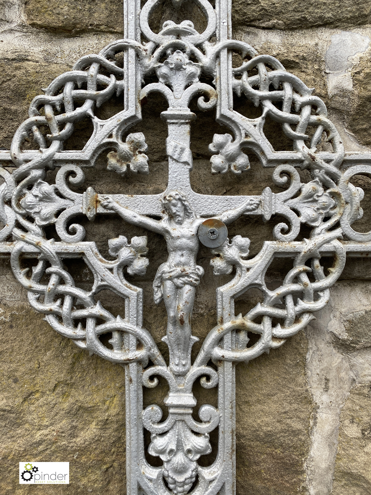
How much jaw opening does the flower motif casting at <130, 253> require? (in mm) Just the number.
Answer: 39
I'm curious how long the crucified christ figure at <176, 265> is. (in mm) Just the number.
Answer: 186
To grasp the round metal washer at <212, 232>, what opening width is needed? (in mm) Just the number.
Answer: 30
How wide is the cast leaf motif at <43, 203>, for grasping purposes? (in mm) Just the number.
Answer: 44
Could you estimate how far the round metal washer at <212, 232> is from the camera? (in mm) Just the number.
Answer: 531
